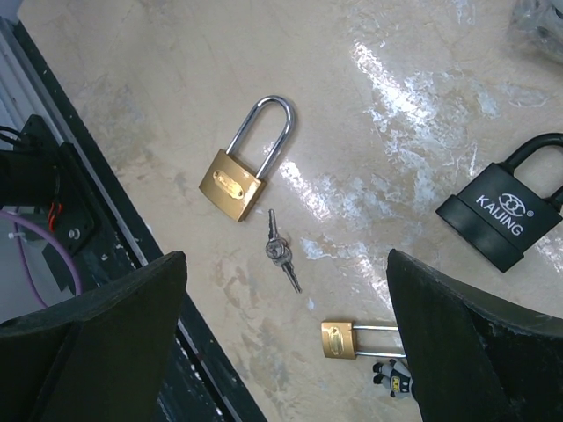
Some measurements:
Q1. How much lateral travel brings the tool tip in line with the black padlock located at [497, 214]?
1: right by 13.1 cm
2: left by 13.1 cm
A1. 1: right by 13.1 cm

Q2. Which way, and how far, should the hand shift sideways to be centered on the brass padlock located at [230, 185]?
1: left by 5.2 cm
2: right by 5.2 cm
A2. 1: left by 5.2 cm

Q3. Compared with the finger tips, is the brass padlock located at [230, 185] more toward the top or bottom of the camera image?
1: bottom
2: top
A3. 2: top

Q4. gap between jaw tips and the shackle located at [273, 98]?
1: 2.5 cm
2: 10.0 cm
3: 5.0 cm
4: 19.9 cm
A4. 4: 19.9 cm

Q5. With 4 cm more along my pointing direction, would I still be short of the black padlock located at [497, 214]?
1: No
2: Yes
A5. 2: Yes

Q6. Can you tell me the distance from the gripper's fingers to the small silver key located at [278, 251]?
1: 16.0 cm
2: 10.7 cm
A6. 1: 16.0 cm

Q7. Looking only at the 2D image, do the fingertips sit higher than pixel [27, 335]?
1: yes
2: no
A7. 1: yes

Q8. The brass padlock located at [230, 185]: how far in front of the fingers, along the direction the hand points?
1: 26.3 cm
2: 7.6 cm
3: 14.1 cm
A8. 3: 14.1 cm

